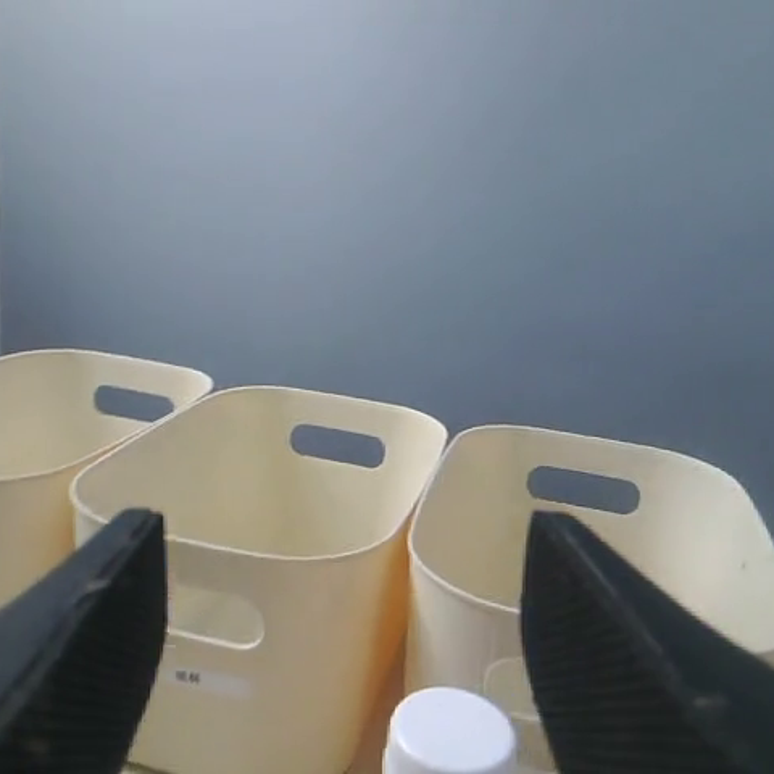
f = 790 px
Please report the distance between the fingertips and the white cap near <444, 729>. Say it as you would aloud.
six inches
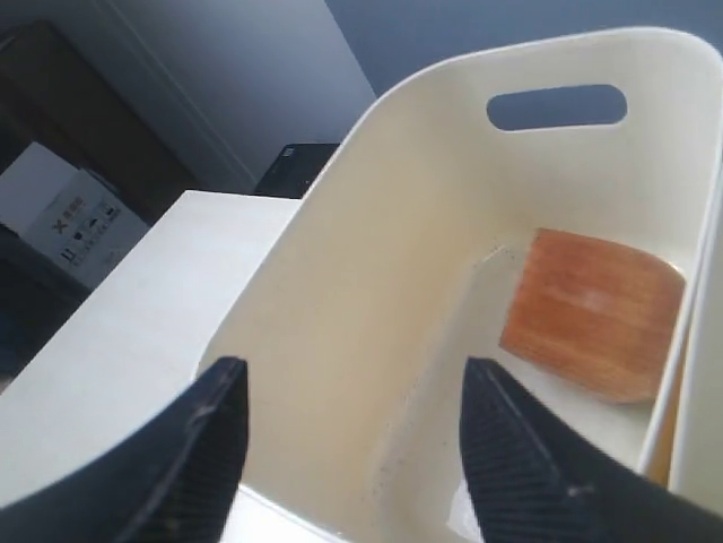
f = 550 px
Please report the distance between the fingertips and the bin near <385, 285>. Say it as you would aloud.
nine inches
